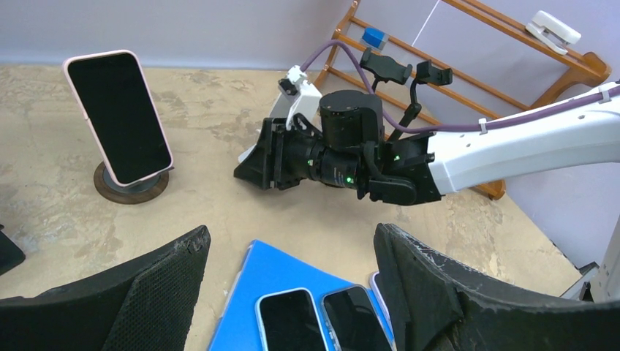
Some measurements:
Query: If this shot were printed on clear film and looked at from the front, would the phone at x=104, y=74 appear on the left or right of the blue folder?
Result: left
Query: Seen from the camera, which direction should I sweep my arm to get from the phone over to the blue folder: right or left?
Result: right
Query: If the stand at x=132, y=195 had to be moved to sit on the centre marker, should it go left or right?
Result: right
